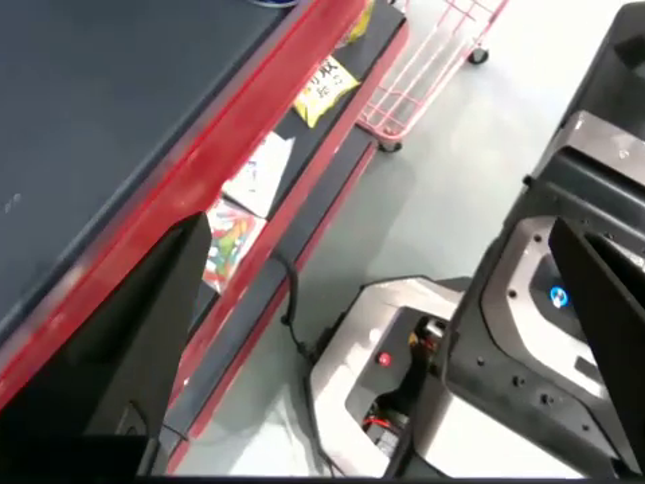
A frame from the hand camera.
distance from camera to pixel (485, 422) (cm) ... 30
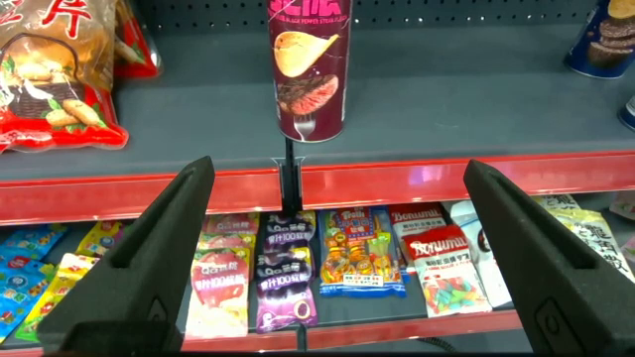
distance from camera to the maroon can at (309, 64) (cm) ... 24
